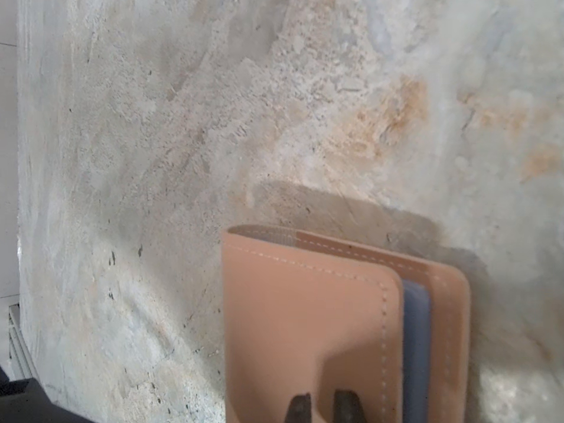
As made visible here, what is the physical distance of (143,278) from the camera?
9.39 inches

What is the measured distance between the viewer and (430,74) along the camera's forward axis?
9.0cm

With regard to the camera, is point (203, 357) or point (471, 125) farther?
point (203, 357)

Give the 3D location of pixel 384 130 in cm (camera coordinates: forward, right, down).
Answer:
(10.2, 2.7, -2.0)

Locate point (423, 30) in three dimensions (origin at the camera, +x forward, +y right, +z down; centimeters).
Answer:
(9.1, 3.4, -4.1)

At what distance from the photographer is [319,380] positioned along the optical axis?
0.345 ft

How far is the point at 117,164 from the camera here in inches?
10.28

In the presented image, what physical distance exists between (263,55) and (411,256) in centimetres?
8.6

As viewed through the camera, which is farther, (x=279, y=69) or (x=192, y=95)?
(x=192, y=95)

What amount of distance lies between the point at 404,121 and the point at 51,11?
0.397 m

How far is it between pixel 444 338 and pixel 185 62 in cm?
15.6

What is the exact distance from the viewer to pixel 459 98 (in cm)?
8.5

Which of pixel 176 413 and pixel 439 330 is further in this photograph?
pixel 176 413

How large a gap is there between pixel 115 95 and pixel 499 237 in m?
0.244

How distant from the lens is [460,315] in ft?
0.285

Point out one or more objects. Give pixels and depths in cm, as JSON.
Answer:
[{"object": "bluish credit card", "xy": [416, 361], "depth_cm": 9.2}]

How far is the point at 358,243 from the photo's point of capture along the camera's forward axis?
110 millimetres

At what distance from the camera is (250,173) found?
0.151 metres
